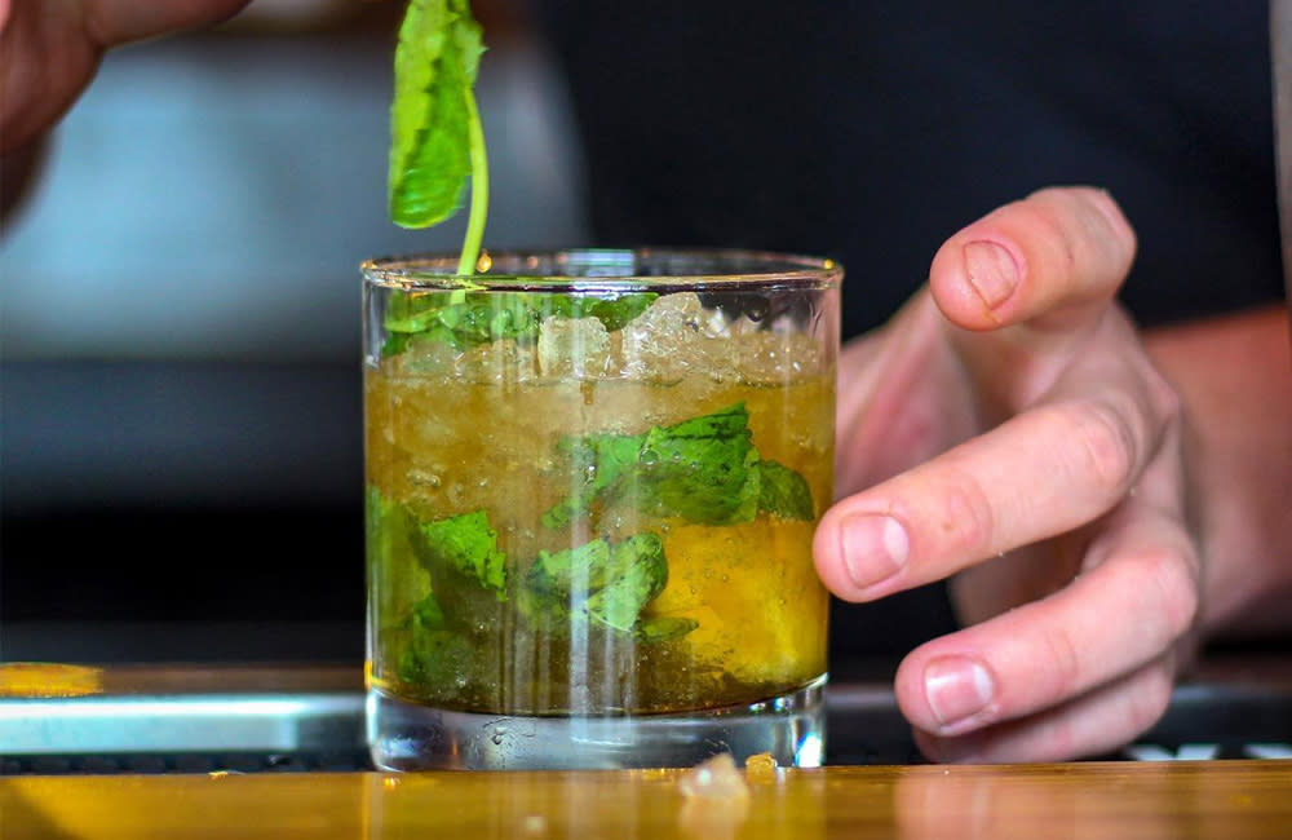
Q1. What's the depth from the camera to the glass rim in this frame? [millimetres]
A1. 411 mm.

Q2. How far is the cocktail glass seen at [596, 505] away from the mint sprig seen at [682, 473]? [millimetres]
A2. Around 16 mm.

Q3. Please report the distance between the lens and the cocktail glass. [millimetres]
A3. 408 mm or so.

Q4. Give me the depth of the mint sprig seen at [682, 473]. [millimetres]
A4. About 411 mm from the camera.

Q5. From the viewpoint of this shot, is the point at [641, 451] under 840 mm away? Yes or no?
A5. yes

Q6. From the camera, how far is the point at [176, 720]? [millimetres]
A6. I'd estimate 467 mm.

